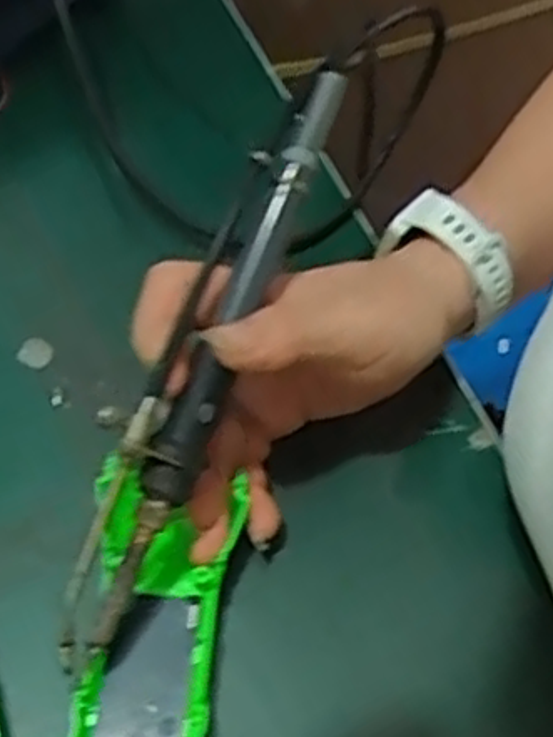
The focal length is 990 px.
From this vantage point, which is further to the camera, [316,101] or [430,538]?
[430,538]

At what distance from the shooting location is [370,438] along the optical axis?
39.4 centimetres

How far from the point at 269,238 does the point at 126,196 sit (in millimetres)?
152

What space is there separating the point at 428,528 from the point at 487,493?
27 mm

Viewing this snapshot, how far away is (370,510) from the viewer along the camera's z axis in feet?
1.241

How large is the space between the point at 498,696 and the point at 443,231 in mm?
172

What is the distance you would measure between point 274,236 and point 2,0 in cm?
22.1

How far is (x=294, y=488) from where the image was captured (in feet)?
1.241

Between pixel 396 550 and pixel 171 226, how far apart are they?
0.192 meters

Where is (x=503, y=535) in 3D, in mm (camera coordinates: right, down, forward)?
(86, 64, 374)

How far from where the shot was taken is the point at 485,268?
0.380 m

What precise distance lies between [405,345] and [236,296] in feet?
0.199

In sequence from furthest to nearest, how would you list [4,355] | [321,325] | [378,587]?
[4,355], [378,587], [321,325]

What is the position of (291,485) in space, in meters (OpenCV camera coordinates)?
(0.006, 0.045, 0.379)

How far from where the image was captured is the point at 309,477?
0.382 meters

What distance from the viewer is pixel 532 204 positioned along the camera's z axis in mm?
412

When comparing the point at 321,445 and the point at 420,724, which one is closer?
the point at 420,724

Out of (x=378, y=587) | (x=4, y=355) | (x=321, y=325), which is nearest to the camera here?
(x=321, y=325)

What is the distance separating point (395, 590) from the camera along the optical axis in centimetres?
36.3

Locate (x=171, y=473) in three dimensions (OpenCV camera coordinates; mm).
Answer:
(-33, 33, 311)

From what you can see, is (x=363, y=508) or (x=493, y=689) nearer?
(x=493, y=689)

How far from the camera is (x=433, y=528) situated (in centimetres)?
37.6

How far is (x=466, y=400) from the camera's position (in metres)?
0.403
